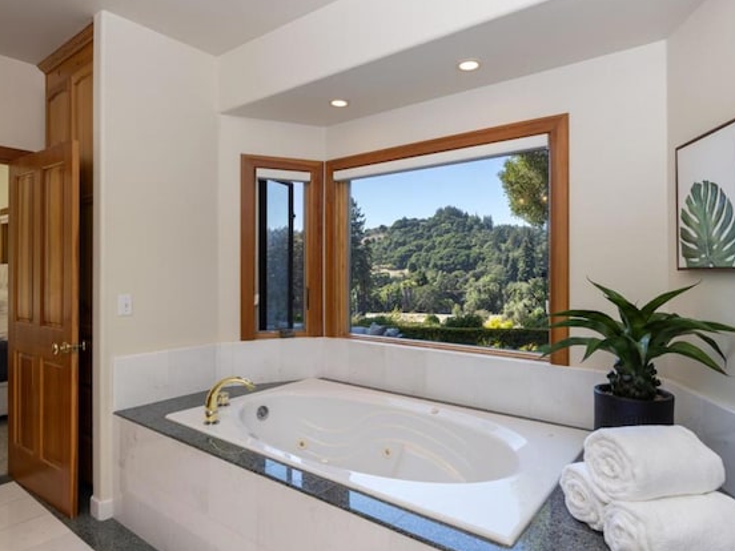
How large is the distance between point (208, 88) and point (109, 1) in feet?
2.19

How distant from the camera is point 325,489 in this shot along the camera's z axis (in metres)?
1.59

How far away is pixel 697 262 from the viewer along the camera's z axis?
1.68 metres

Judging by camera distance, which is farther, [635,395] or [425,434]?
[425,434]

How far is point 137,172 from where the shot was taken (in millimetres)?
2496

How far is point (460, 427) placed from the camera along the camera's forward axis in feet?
7.47

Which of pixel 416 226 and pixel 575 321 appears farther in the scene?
pixel 416 226

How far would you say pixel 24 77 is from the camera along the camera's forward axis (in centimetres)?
292

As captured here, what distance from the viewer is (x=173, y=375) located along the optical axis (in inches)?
105

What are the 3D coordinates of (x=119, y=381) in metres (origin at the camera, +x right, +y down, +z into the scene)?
(-1.31, 0.56, 2.43)

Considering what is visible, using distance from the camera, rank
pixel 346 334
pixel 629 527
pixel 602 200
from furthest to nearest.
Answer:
pixel 346 334 → pixel 602 200 → pixel 629 527

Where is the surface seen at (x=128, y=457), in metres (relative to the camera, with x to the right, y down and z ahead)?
(-1.22, 0.93, 2.35)

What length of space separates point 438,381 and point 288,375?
1051mm

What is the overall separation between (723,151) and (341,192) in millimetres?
2188

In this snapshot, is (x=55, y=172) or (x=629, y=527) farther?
(x=55, y=172)

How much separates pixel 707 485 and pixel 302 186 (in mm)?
2715

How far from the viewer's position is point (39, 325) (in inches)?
102

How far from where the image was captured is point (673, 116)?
192 cm

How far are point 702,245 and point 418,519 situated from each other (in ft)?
4.52

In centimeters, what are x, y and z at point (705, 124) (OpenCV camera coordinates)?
(125, -56, 169)

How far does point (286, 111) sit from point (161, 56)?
0.74m

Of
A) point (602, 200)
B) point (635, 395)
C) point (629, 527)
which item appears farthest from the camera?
point (602, 200)

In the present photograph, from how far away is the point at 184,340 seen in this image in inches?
108
